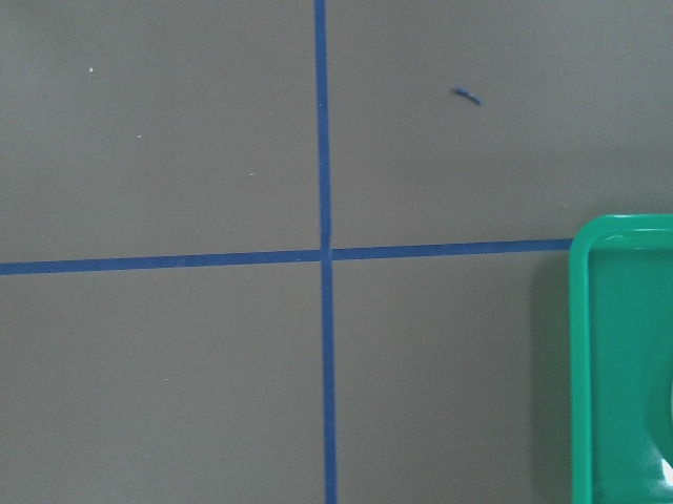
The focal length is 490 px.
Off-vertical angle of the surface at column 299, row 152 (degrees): 90
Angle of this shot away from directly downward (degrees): 5
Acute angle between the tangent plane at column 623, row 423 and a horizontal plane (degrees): 1
